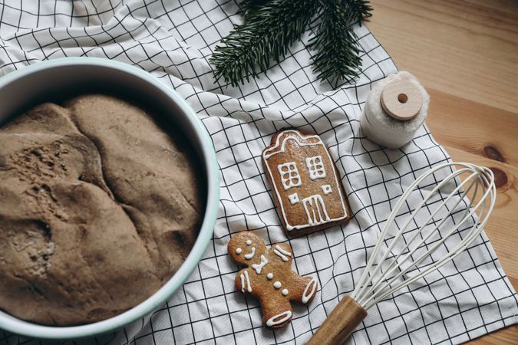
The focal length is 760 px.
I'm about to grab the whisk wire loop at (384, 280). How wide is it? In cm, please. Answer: 6.3cm
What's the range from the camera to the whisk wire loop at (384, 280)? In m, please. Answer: Estimated at 0.622m.
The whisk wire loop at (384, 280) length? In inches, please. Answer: Roughly 5.9in.
